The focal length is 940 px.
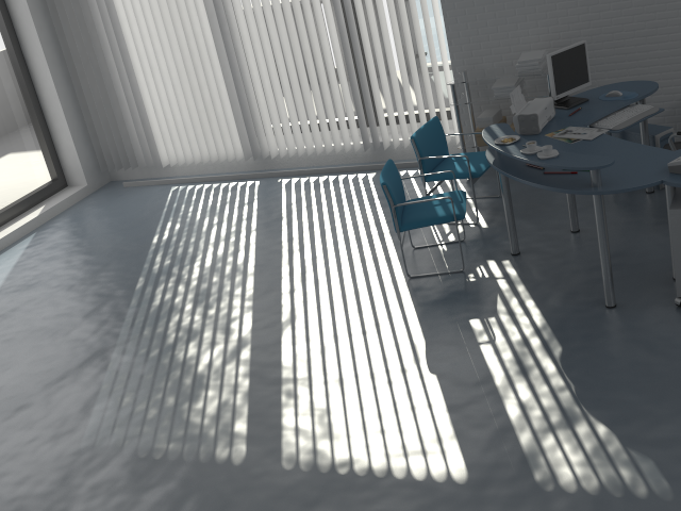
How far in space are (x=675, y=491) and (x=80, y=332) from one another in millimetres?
4341

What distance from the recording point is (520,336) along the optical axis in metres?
5.40

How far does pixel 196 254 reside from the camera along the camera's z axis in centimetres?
772

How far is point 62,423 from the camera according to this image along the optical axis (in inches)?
222

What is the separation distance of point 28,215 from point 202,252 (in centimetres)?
265

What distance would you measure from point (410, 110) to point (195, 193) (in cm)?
232

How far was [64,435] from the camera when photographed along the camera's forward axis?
5488 millimetres

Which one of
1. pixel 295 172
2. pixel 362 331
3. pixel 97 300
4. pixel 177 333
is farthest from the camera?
pixel 295 172

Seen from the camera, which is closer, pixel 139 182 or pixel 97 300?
pixel 97 300

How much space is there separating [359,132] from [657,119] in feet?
9.54

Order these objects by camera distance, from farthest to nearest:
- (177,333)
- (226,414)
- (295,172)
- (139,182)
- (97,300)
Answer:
1. (139,182)
2. (295,172)
3. (97,300)
4. (177,333)
5. (226,414)

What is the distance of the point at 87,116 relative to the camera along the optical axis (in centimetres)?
995

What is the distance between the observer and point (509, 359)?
5207mm

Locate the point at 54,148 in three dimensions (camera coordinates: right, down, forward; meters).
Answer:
(-3.02, -1.13, 9.98)

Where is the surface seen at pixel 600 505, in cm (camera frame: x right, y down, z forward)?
(110, 105, 399)

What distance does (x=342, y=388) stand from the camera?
5311 mm

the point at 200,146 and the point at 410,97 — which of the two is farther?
the point at 200,146

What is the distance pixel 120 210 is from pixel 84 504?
4.88 m

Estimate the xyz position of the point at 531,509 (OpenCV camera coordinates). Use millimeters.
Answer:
(818, 1086, 4055)

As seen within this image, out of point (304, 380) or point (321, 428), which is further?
point (304, 380)

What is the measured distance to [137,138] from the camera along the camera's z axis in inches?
390

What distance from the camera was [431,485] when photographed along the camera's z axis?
4346mm

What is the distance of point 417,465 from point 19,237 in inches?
233
